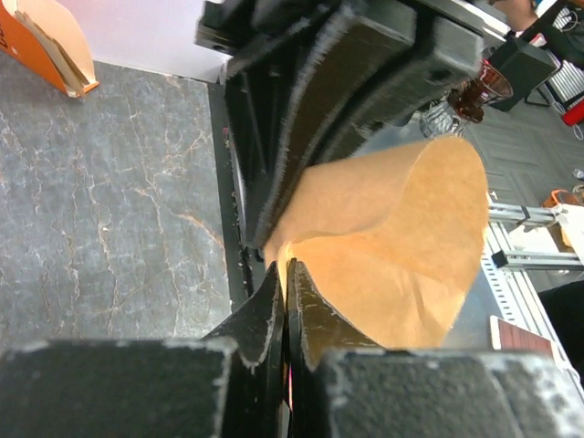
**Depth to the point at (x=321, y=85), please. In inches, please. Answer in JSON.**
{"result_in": 4.9}

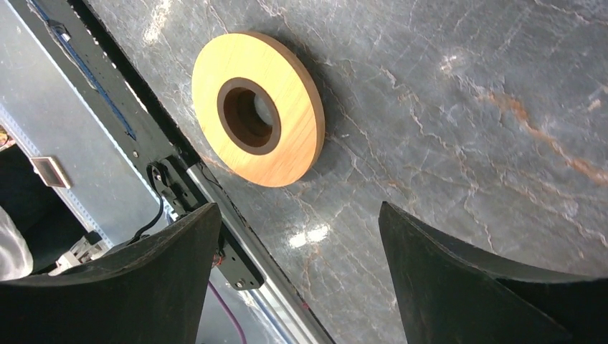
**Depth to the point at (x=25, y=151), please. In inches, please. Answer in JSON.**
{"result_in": 28.4}

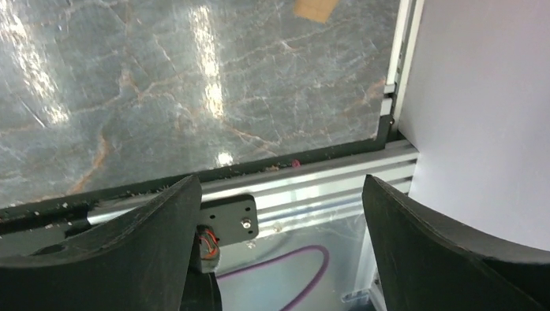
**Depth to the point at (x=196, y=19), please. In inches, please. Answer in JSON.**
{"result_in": 10.4}

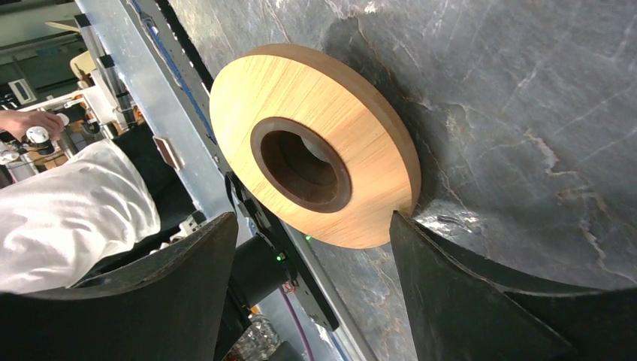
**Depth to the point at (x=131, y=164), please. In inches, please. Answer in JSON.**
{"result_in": 40.8}

